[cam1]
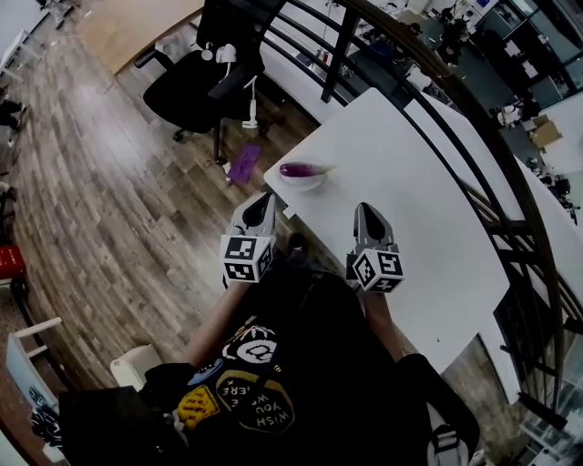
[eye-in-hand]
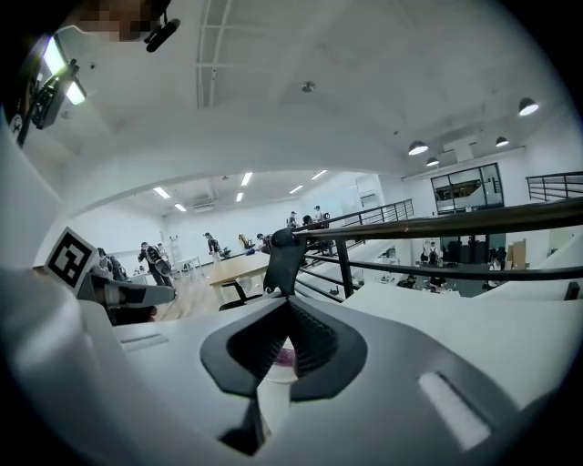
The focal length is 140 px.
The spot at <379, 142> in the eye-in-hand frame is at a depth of 3.64 meters.
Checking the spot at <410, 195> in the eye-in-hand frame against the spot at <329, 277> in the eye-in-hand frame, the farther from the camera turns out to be the spot at <410, 195> in the eye-in-hand frame.
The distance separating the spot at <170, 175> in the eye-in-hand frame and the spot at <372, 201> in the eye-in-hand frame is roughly 6.13 meters.
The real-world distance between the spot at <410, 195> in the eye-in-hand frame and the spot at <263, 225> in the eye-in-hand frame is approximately 7.17 meters.
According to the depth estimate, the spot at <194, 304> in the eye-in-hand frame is 2.25 meters from the camera.
